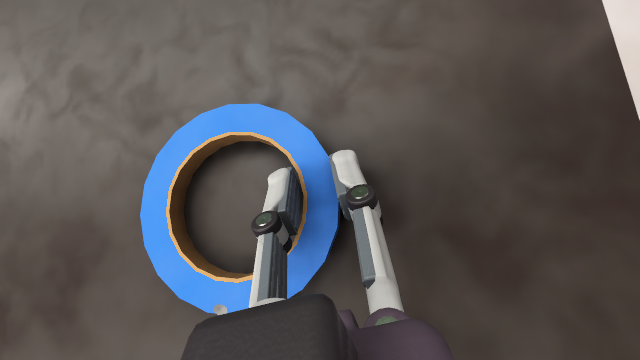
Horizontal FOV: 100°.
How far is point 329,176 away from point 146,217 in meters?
0.105

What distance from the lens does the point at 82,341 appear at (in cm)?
16.1

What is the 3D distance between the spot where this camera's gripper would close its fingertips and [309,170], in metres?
0.014

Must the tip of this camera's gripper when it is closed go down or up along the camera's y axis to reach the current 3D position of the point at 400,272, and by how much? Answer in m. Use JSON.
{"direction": "down", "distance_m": 0.042}

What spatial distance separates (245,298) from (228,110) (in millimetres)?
100

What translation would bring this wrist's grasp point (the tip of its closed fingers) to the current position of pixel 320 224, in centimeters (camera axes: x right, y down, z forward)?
(0.2, 1.7, 0.5)

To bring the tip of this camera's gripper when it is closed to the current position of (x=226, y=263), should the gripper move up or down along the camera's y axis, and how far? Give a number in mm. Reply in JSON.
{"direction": "down", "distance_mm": 42}

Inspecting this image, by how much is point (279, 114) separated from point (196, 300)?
4.17 inches

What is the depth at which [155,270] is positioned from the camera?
0.523 feet

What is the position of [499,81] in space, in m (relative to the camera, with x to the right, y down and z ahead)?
(0.093, -0.051, 0.142)

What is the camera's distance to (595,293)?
122 mm

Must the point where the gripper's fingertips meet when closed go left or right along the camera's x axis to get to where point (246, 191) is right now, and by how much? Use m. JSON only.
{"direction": "left", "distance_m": 0.040}

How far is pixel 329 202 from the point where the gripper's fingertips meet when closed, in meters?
0.011

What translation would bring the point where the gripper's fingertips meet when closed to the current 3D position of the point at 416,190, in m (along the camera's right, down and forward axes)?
(0.052, 0.001, 0.012)

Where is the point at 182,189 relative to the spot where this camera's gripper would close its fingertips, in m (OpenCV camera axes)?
(-0.078, 0.001, 0.030)

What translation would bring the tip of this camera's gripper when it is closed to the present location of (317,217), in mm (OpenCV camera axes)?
(1, 14, 6)

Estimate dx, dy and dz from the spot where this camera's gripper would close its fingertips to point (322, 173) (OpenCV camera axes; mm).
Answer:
(3, -8, 9)

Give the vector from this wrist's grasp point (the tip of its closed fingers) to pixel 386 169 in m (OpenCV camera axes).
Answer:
(0.037, -0.010, 0.016)

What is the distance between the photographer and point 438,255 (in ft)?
0.443

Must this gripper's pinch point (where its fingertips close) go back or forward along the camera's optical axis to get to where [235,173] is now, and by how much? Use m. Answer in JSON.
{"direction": "forward", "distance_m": 0.030}
